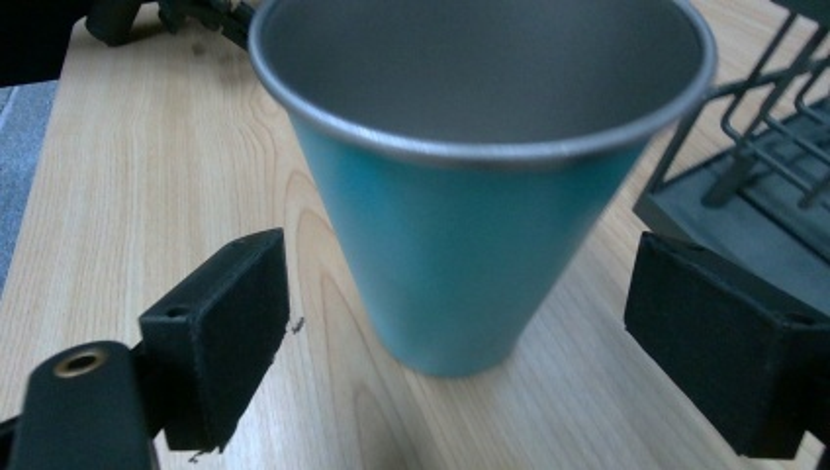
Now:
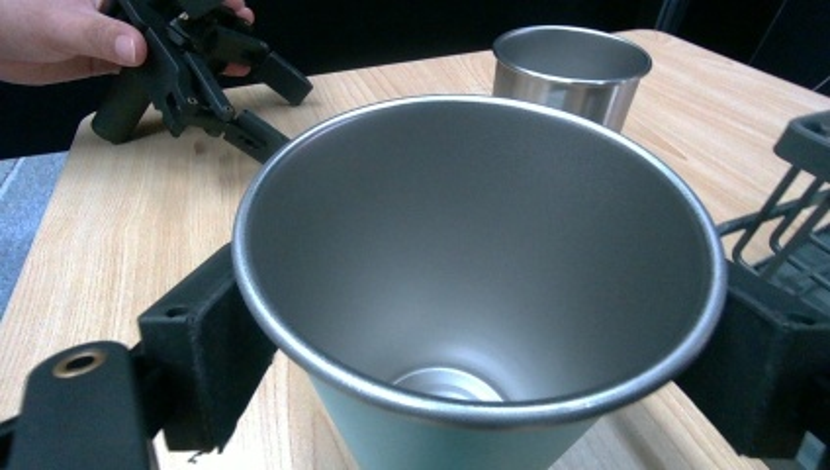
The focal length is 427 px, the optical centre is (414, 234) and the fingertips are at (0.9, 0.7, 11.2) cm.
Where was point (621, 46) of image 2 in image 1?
out of view
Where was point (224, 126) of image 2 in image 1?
[221, 18]
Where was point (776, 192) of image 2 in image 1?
[763, 55]
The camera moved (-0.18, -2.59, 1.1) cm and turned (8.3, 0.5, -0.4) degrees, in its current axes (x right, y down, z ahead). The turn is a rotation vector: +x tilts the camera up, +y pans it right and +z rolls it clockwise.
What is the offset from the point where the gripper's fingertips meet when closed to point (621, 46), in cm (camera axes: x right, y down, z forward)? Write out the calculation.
Same point in image 1: out of view, so can't triangulate
Estimated depth ≈ 22.9 cm
Right of the camera ≈ 11.2 cm
Down from the camera ≈ -10.2 cm
Offset = (right, down, depth) - fingertips = (11.2, -10.2, 22.9) - (0.9, 0.7, 11.2) = (10.3, -10.9, 11.7) cm
Between the fingers? no
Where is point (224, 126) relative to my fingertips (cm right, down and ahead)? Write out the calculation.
Same point in image 1: (221, 18)
Lens distortion: small
With the camera's turn undone = (221, 18) rotated by (-8.3, -0.5, 0.4) degrees = (229, 89)
Parallax in y = 89 - 126 = -37 px
Pixels from centre = 89 - 234 = -145 px
Depth = (focal length · move down - pixels from centre · move ahead) / parallax = (427 · (-2.59) - (-145) · 1.1) / (-37) = (-1105.93 - (-159.5)) / (-37) = -946.43 / (-37) = 25.6 cm
Right of the camera = (x - centre x) · depth / focal length = (224 - 414) · 25.6 / 427 = -11.4 cm
Down from the camera = (y - centre y) · depth / focal length = (126 - 234) · 25.6 / 427 = -6.5 cm
Offset = (right, down, depth) - fingertips = (-11.4, -6.5, 25.6) - (0.9, 0.7, 11.2) = (-12.3, -7.2, 14.4) cm
Between the fingers? no
